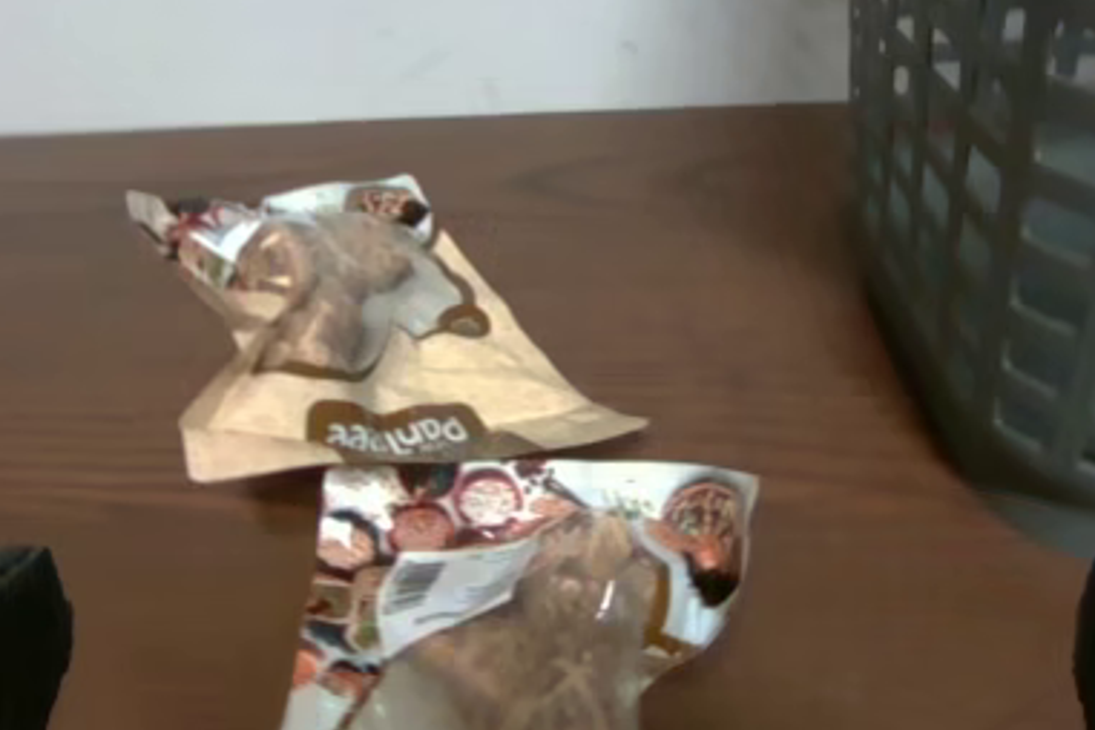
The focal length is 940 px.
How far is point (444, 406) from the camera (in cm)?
36.6
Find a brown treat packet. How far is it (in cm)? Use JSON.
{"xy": [536, 573], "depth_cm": 24.9}
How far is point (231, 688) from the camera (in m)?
0.275
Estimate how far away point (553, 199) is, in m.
0.519
